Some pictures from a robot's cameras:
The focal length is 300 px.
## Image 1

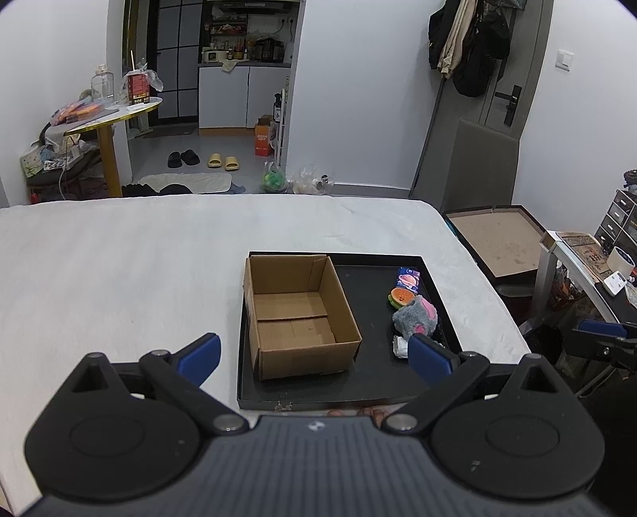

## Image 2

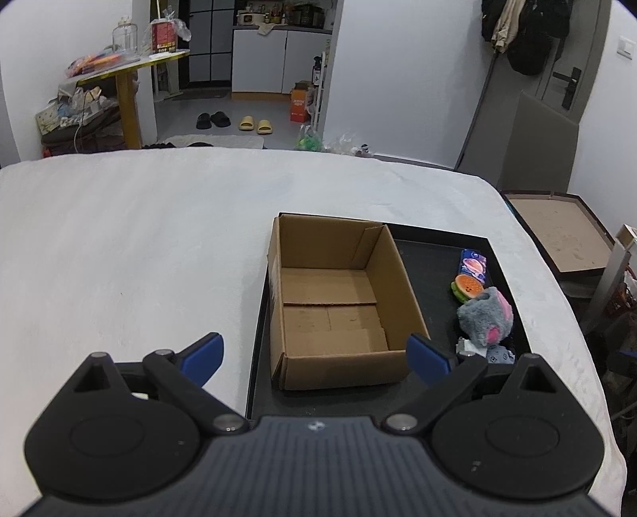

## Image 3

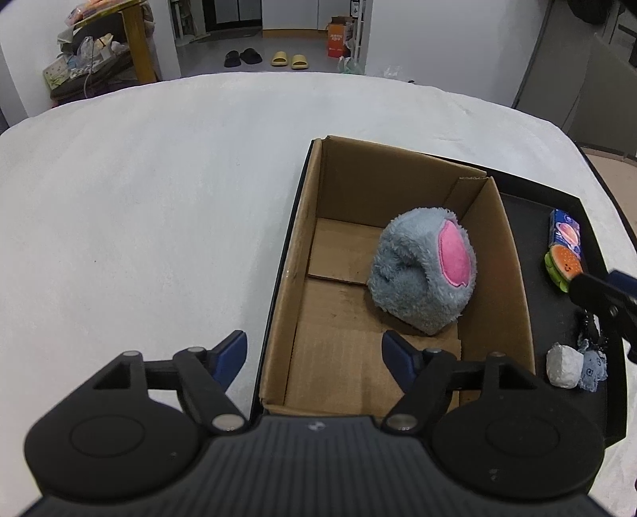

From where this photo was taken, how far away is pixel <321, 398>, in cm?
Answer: about 18.4 centimeters
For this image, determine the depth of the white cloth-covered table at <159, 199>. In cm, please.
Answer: about 30.0 centimeters
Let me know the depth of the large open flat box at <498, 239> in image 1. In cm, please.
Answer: about 80.0 centimeters
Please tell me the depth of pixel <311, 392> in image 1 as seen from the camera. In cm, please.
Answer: about 40.6 centimeters
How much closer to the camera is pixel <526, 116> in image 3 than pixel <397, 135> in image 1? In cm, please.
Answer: 112.0 centimeters
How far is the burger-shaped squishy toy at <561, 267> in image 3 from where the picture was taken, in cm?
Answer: about 22.7 centimeters
